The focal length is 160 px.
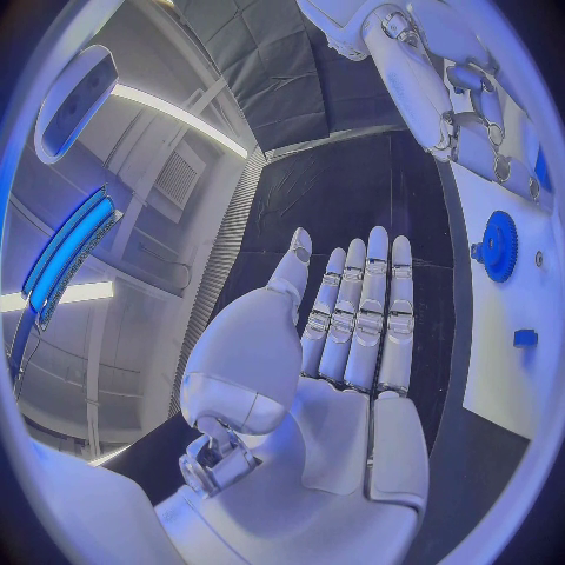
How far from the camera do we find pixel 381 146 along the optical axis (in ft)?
2.57

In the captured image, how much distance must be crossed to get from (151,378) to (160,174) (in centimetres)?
197.4

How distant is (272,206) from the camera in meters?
1.16

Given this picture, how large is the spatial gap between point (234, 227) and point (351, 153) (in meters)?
1.09

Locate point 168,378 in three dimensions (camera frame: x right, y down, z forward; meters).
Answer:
(-1.240, 0.802, 1.325)

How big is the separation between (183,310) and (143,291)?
0.54 metres

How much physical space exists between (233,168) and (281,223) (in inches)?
54.37

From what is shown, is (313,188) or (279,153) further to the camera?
(279,153)

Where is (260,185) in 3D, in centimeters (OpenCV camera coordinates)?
(-22.2, -73.4, 134.3)

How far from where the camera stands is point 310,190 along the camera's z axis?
3.254ft

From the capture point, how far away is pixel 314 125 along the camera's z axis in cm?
98.7

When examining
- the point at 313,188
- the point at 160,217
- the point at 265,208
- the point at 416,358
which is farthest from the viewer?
the point at 160,217

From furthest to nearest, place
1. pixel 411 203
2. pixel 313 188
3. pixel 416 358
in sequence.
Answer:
pixel 313 188 > pixel 411 203 > pixel 416 358

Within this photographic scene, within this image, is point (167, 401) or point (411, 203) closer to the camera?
point (411, 203)

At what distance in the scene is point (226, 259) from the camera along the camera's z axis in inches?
52.47

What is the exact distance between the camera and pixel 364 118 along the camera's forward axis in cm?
87.0

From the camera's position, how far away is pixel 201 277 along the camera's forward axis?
1510 millimetres

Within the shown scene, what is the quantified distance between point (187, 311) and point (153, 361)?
758mm

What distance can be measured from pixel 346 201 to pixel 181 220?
1.98m

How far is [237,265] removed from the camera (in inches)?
46.69

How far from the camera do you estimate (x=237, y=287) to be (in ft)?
3.63

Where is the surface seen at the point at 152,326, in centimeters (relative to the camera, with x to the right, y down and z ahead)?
(-155.8, 39.3, 146.8)

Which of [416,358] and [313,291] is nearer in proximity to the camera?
[416,358]
